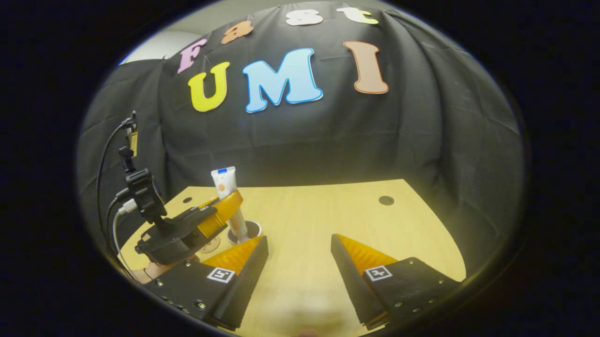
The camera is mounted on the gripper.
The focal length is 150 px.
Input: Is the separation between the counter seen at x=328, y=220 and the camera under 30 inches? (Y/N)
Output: Y
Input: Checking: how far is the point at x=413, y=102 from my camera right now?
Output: 16.7 inches
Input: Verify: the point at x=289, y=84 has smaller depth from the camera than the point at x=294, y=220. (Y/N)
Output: N
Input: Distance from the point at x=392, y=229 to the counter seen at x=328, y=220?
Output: 7.5 inches
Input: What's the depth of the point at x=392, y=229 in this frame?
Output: 12.7 inches
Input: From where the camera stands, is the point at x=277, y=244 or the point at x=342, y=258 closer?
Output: the point at x=342, y=258
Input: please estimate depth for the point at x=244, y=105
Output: 23.6 inches
